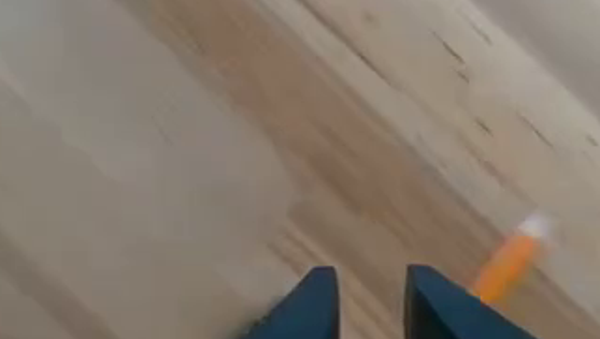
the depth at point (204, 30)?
21.2 centimeters.
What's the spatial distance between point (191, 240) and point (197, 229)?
0.4 centimeters.
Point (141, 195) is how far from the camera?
20.1 centimeters.
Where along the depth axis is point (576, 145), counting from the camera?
22.5 centimeters.
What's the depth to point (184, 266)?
19.9 centimeters.
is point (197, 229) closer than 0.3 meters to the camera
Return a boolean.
True
